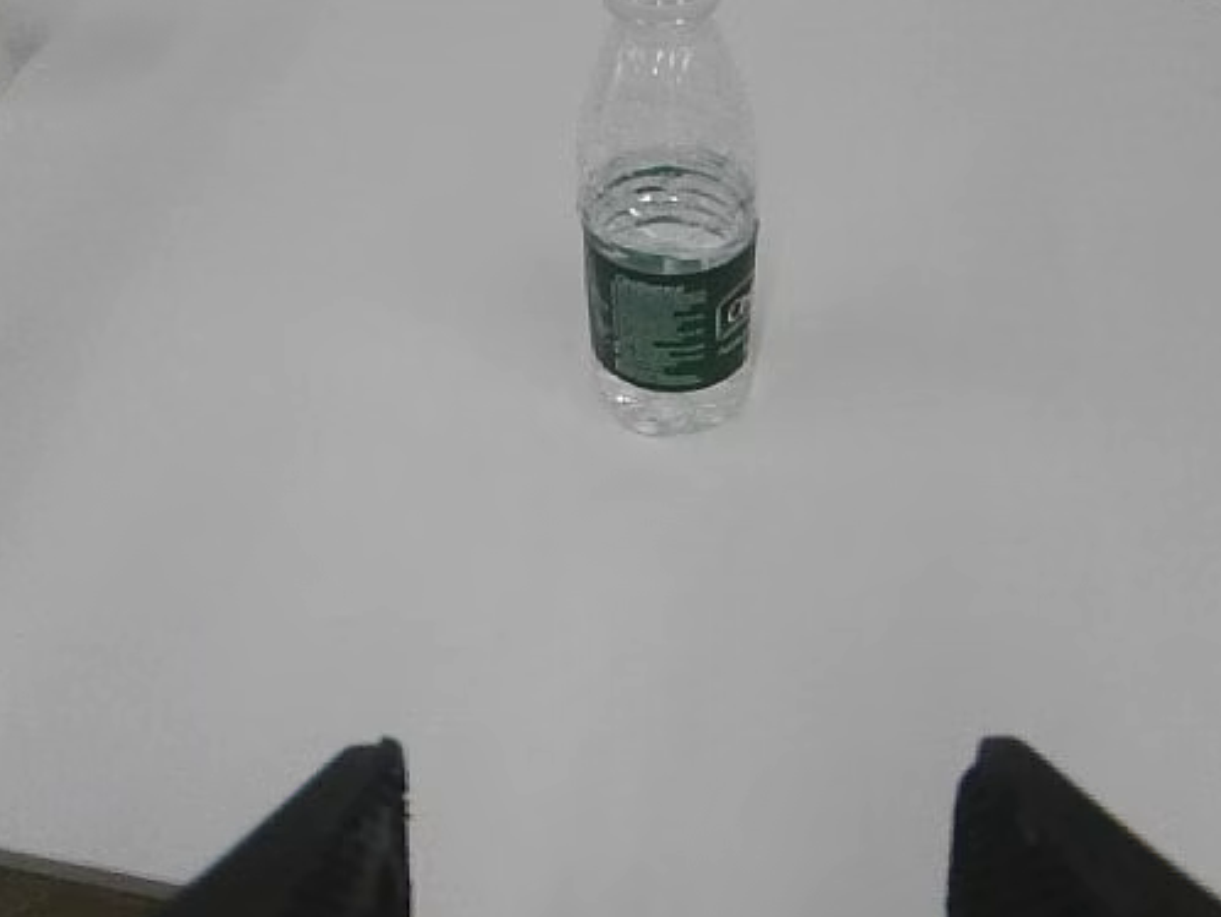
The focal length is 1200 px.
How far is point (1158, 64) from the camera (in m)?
0.598
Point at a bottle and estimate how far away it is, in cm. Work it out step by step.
Pixel: (668, 214)
Edges: (579, 208), (758, 208)
Size in pixels = 758 - 579 = 179 px
Real size: about 5.8 cm
Distance from the camera = focal length * real size / size in pixels = 1200 * 5.8 / 179 = 38.9 cm
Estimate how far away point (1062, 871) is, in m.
0.090
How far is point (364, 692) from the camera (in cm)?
38.8
